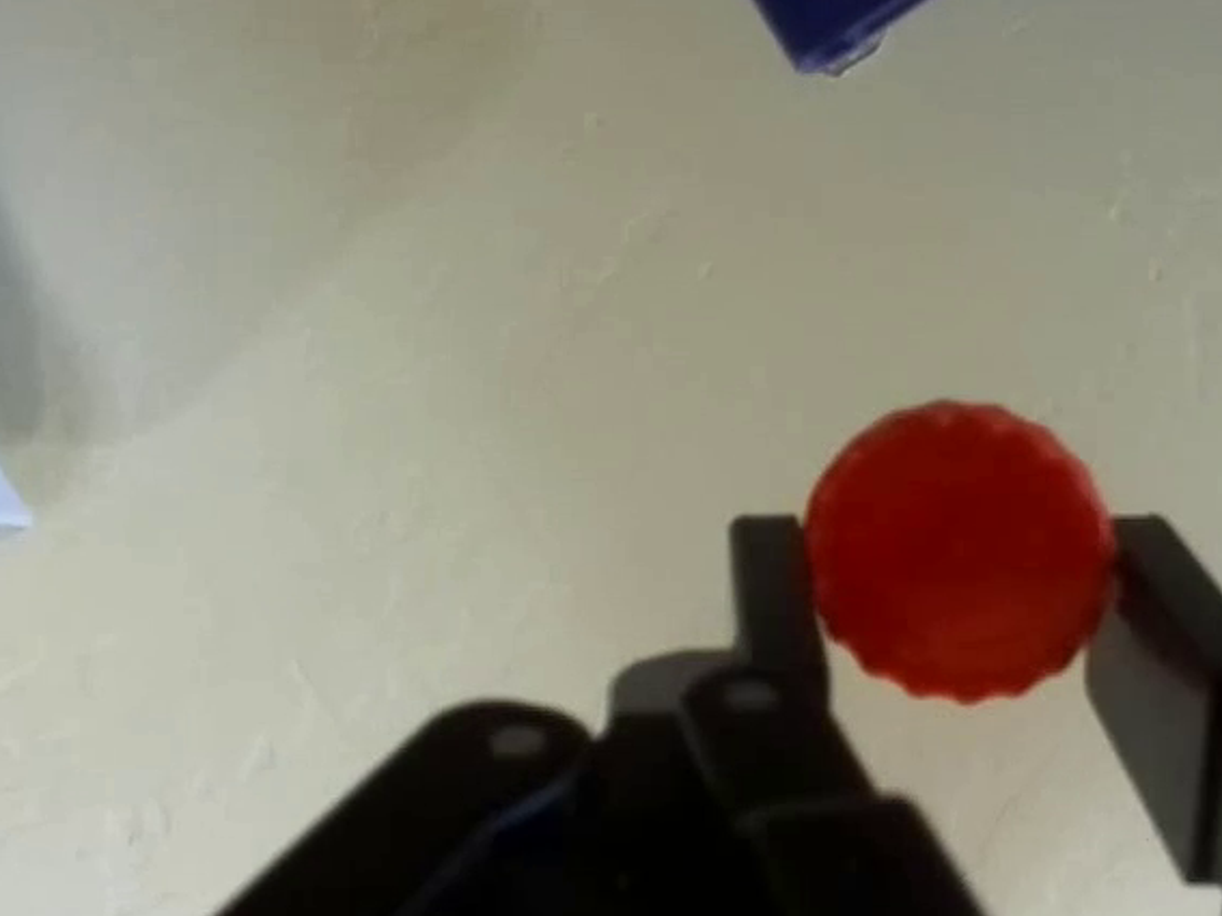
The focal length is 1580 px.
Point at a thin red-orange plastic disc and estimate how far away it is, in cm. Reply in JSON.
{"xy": [957, 511], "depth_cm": 15.3}
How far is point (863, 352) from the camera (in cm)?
37.7
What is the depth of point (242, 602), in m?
0.415
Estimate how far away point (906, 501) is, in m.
0.154
